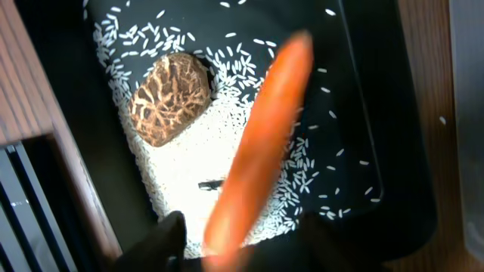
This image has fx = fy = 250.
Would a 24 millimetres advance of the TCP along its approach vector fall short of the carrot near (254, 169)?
Yep
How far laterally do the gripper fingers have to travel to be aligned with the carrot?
7 millimetres right
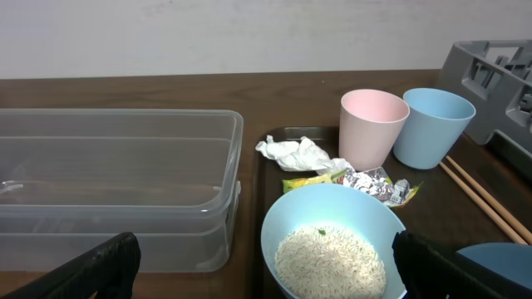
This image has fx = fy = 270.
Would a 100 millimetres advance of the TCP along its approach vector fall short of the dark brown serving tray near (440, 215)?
Yep
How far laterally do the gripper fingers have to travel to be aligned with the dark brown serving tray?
188 millimetres right
